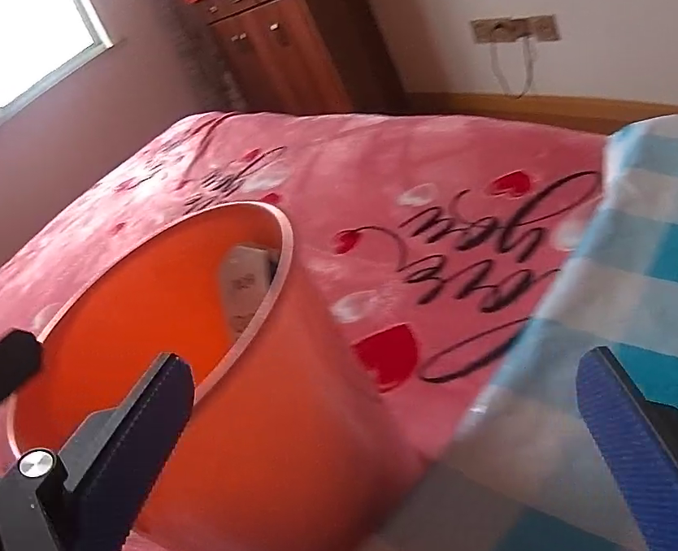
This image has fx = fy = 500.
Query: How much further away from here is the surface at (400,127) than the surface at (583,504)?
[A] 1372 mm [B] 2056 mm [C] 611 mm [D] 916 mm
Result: [C] 611 mm
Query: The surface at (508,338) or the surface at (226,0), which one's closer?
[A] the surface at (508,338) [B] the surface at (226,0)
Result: [A] the surface at (508,338)
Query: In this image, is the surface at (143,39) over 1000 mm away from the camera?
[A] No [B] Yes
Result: [B] Yes
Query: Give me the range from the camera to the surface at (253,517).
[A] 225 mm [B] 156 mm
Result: [A] 225 mm
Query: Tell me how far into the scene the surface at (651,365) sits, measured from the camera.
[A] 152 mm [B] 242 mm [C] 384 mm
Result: [B] 242 mm
